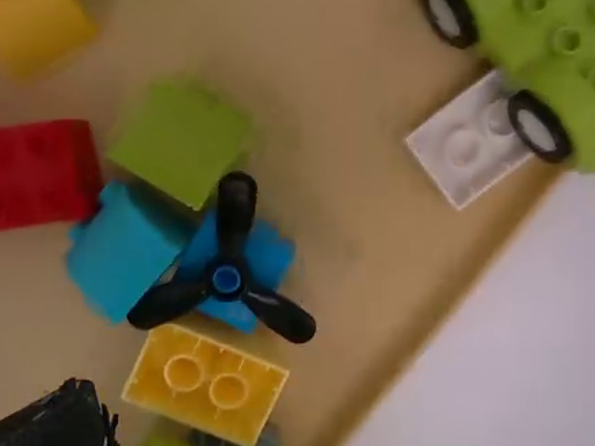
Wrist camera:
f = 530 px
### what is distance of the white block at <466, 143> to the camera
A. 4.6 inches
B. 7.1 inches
B.

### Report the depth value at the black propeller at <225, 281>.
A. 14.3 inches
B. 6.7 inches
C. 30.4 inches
B.

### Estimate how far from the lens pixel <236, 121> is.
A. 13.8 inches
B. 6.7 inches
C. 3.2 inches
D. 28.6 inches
B.

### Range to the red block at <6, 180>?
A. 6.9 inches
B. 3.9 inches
A.

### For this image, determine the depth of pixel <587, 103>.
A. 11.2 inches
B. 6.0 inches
B.

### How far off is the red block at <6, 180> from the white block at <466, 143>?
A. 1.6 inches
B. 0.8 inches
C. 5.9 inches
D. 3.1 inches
C.

